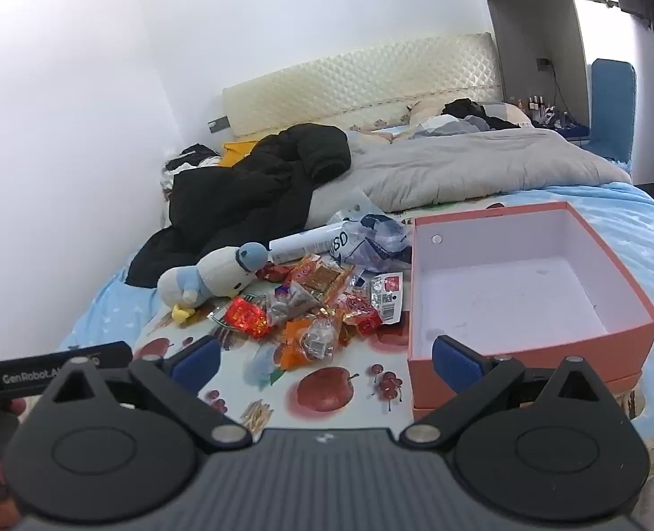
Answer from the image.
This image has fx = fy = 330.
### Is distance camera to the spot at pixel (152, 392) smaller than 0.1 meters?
Yep

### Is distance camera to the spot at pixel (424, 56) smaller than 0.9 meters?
Nope

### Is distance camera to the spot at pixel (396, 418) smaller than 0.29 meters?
Nope

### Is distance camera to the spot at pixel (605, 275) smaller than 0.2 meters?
Nope

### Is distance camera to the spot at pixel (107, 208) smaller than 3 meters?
Yep

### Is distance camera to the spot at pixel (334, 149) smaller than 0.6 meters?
Nope

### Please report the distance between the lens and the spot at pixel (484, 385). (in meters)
I'd say 0.073 meters.

